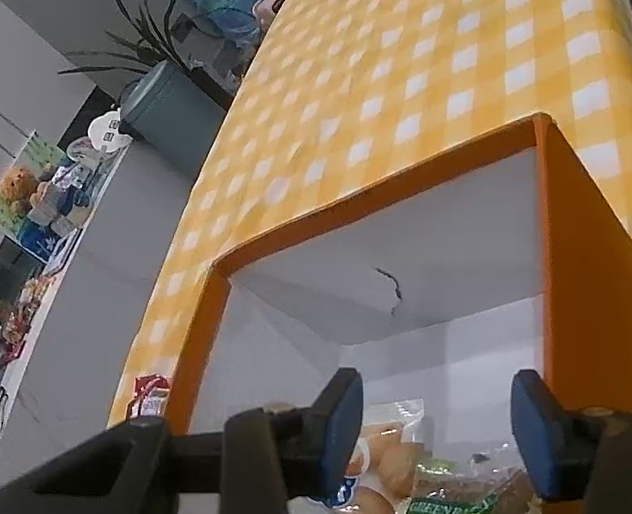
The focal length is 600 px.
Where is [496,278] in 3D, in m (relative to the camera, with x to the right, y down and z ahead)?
(0.094, 0.012, 0.307)

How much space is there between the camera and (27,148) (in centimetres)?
192.9

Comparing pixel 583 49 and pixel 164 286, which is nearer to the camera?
pixel 583 49

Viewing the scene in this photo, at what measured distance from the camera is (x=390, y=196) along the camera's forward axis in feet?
0.905

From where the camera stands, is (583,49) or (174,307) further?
(174,307)

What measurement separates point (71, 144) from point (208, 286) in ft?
6.302

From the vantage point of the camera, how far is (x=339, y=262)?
0.325m

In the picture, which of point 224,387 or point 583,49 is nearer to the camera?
point 224,387

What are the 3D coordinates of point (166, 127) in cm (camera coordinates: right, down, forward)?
(-49.8, -41.3, 190.9)

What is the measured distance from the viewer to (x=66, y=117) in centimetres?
210.8

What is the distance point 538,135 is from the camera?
0.206 metres

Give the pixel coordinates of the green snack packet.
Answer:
[455,507]

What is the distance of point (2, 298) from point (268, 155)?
1498 mm

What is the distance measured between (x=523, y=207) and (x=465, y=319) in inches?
3.96

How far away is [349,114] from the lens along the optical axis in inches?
24.05

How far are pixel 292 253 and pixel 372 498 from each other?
0.439 ft

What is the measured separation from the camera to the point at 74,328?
1656 millimetres

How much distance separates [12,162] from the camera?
1898mm
